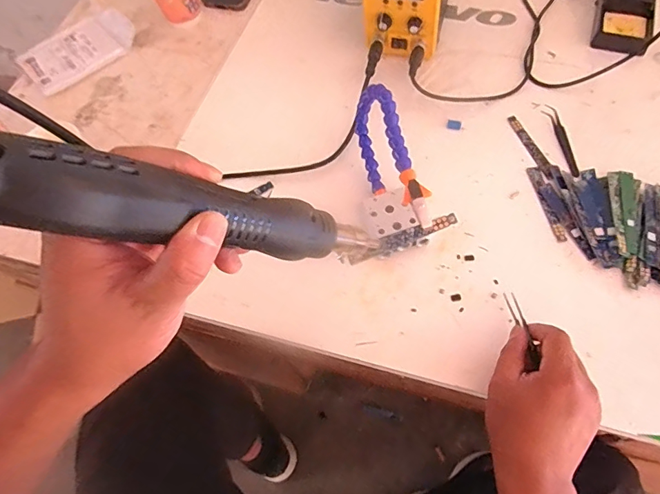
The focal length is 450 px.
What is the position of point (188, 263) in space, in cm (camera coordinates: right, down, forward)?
(-6.6, 0.8, 21.9)

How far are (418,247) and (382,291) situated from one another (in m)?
0.06

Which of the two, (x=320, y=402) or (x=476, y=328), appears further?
(x=320, y=402)

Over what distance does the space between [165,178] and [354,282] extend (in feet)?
0.95

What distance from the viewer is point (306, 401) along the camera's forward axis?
1038 millimetres

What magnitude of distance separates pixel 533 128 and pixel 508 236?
6.15 inches

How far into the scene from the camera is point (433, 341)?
43.6 centimetres

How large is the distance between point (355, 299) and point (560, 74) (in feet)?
1.33

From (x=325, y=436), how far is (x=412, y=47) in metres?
0.83

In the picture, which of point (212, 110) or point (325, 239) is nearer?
point (325, 239)

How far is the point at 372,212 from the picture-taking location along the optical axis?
49.6 centimetres

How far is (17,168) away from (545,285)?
442 mm

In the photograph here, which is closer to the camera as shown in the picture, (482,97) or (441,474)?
(482,97)

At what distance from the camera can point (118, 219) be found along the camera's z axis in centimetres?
19.3

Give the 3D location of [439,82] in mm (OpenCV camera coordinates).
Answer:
(145, -215, 584)

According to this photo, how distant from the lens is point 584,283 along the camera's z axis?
0.45m

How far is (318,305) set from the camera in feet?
1.56

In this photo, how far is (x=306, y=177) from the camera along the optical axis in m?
0.55

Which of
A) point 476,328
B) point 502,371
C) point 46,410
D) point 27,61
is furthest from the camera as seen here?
point 27,61

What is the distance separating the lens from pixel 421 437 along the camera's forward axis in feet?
3.28

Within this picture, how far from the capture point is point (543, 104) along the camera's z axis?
553mm

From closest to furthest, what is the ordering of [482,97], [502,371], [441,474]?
[502,371], [482,97], [441,474]

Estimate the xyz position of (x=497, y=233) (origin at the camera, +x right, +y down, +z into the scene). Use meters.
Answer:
(0.186, -0.014, 0.485)
